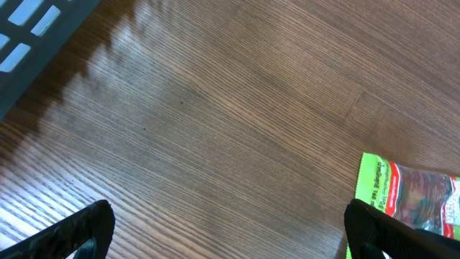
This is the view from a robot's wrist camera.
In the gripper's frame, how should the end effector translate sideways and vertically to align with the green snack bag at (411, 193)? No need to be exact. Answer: Right 8 inches, down 4 inches.
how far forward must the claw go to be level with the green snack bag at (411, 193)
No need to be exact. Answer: Around 5 inches.
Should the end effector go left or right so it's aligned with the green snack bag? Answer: Right.
